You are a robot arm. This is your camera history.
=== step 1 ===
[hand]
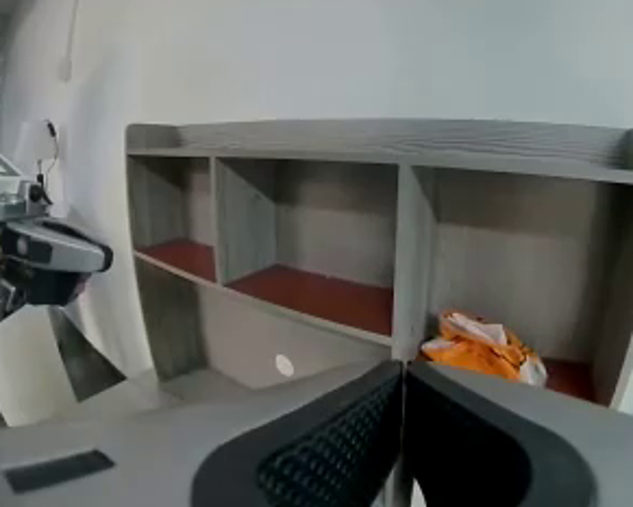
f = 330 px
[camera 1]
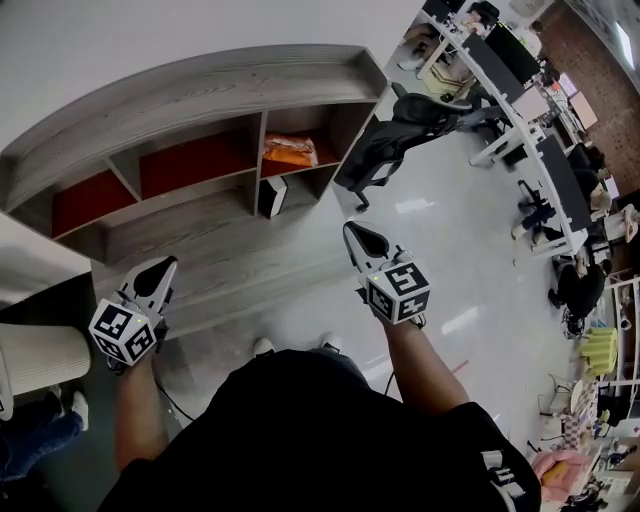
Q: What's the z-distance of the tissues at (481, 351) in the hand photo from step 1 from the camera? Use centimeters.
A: 35.8 centimetres.
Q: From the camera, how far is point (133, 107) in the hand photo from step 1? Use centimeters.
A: 85.6 centimetres.
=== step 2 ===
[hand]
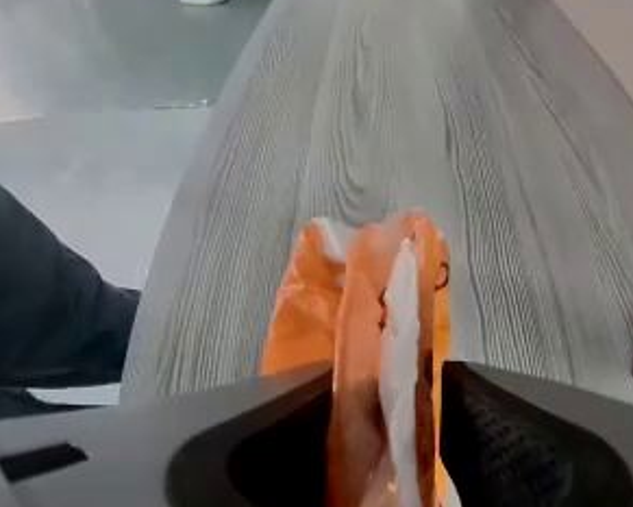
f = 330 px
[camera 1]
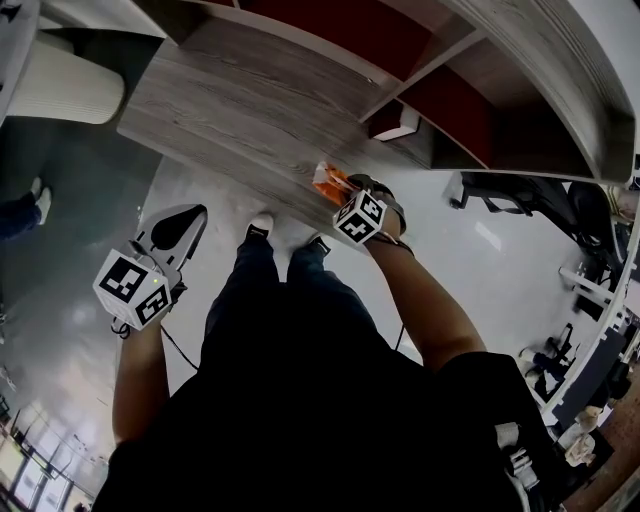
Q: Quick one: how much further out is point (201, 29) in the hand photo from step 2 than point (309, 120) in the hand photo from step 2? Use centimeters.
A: 93.7 centimetres.
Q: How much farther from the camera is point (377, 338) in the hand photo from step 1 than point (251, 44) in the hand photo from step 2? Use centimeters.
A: 8.0 centimetres.
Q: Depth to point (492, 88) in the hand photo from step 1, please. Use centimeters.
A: 34.5 centimetres.
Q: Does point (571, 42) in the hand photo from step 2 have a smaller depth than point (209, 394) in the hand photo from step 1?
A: Yes.
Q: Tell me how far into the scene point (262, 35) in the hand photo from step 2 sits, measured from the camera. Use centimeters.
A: 32.4 centimetres.
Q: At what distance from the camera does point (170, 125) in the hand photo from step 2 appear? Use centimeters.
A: 95.4 centimetres.
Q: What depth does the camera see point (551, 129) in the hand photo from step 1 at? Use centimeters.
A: 31.2 centimetres.
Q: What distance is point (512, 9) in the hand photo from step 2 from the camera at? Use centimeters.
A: 34.2 centimetres.
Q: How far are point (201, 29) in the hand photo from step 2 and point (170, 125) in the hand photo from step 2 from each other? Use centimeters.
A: 57.4 centimetres.
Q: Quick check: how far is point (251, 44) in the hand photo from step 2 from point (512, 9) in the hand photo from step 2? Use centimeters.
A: 37.9 centimetres.
